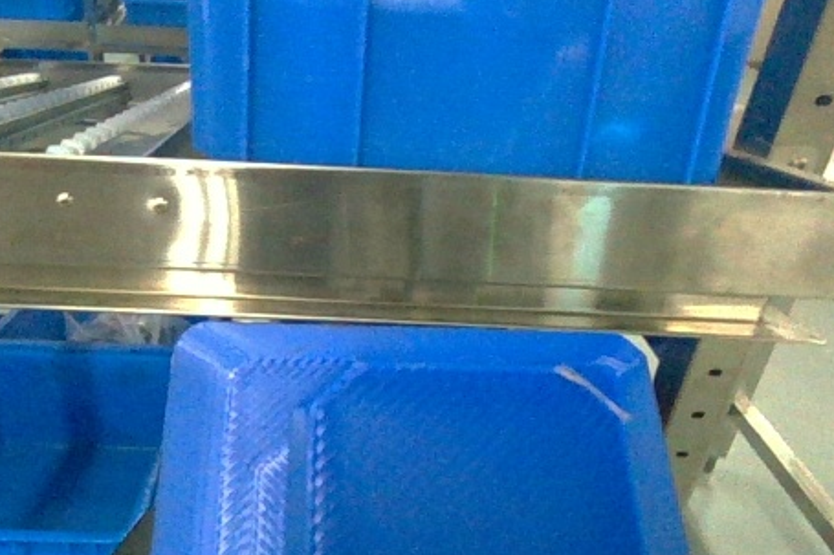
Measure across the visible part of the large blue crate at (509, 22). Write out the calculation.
Physical span ≈ 31.7 cm
Opposite edges: (189, 5), (749, 35)
Span in the image = √((749 - 189)² + (35 - 5)²) = 561 px
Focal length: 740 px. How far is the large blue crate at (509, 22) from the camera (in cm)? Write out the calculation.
Distance from the camera = focal length · physical span / span in the image = 740 · 31.7 / 561 = 41.8 cm
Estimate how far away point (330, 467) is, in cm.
6.5
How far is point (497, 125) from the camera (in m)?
0.434
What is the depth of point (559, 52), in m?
0.416
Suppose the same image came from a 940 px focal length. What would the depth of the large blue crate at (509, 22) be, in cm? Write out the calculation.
Distance from the camera = focal length · physical span / span in the image = 940 · 31.7 / 561 = 53.1 cm
